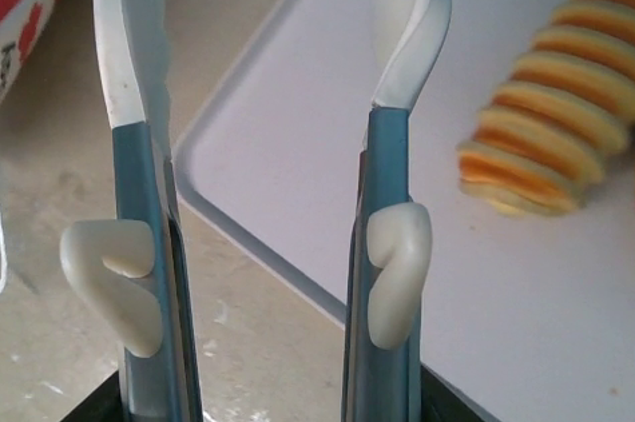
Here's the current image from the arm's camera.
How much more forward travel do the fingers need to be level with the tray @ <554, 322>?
140mm.
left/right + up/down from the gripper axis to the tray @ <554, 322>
145mm to the right, 101mm down.
